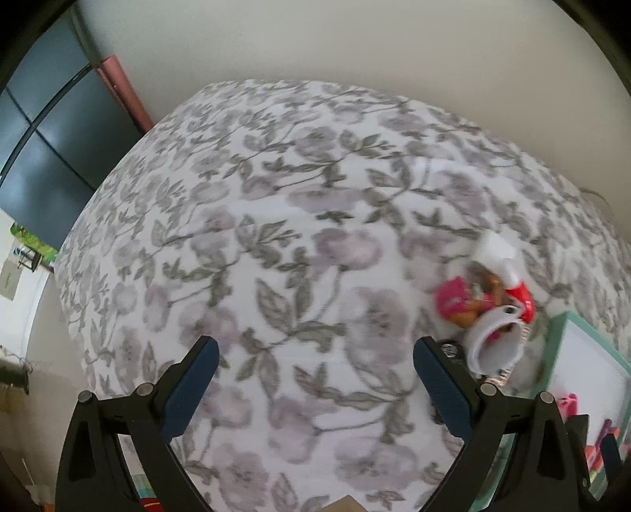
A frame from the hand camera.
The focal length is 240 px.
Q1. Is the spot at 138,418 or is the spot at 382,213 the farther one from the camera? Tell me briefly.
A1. The spot at 382,213, I'd say.

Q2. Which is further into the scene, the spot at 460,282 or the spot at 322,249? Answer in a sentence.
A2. The spot at 322,249 is the farther one.

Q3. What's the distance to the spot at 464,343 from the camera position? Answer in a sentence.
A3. It's about 16.7 centimeters away.

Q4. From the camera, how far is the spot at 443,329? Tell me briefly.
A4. Somewhere near 19.1 centimeters.

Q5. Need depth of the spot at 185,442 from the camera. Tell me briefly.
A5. 17.9 centimeters from the camera.

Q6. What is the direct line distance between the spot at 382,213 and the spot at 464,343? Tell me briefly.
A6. Roughly 15.2 centimeters in a straight line.

